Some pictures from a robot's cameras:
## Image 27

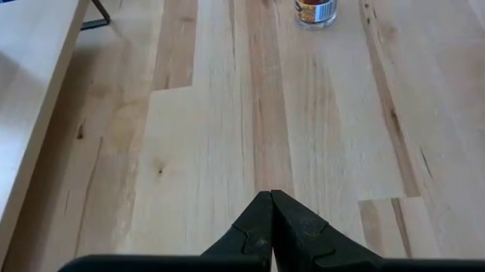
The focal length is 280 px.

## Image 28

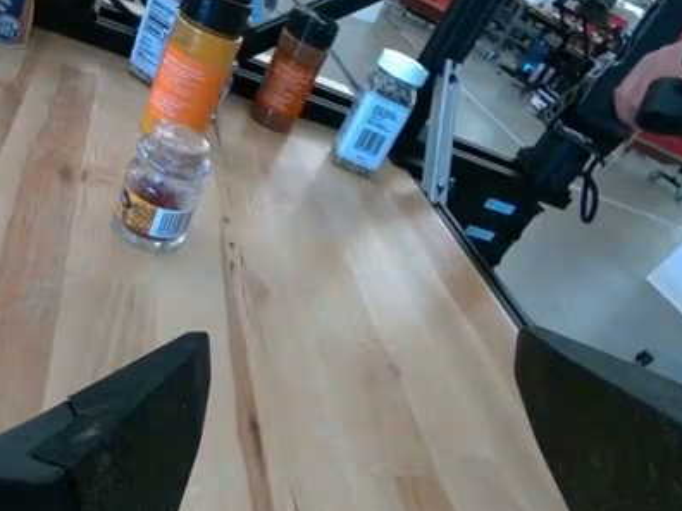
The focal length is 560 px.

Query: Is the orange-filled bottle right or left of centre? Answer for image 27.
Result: Right.
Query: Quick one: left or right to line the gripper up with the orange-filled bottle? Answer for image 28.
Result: Left.
